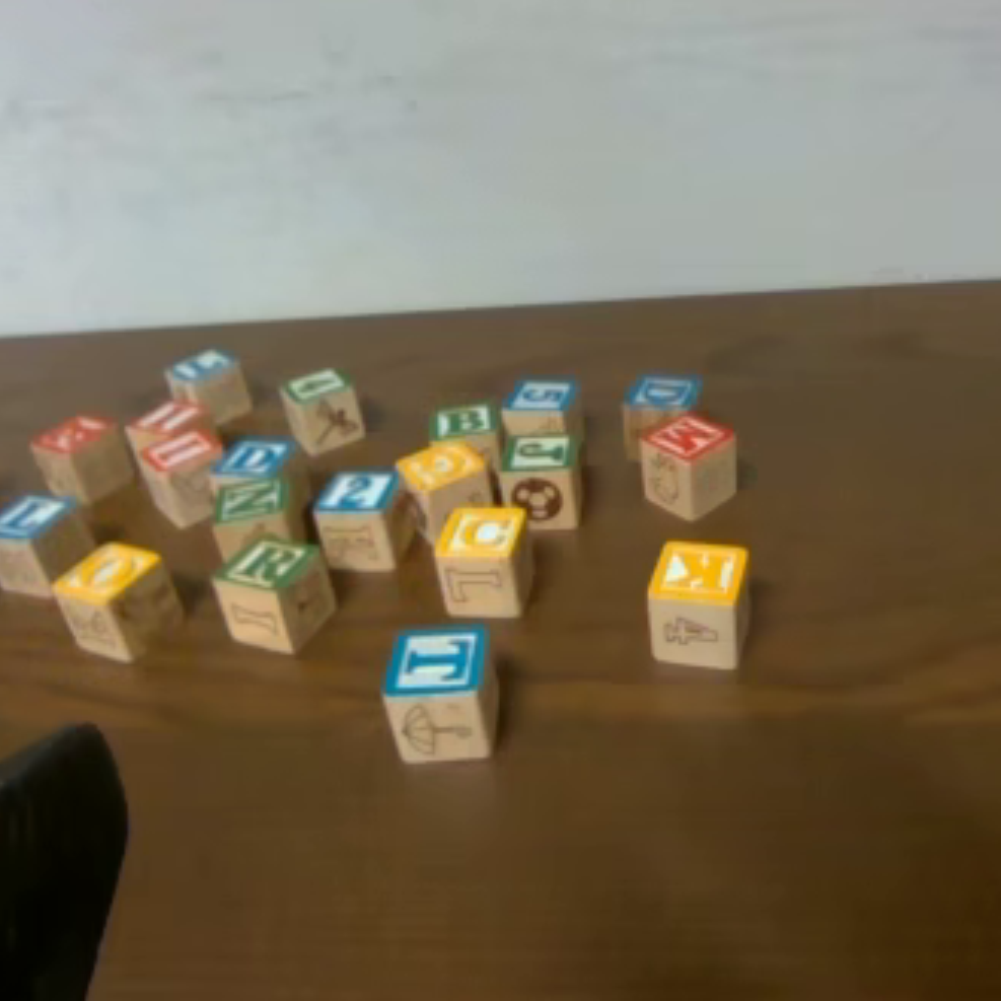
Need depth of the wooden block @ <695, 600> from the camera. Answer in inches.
Around 12.9 in

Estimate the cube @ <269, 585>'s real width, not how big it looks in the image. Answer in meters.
Around 0.041 m

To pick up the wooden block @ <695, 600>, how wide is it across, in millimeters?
Around 33 mm

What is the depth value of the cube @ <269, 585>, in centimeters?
Around 35.6 cm

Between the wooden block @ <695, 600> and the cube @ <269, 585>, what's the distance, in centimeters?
Around 15.4 cm

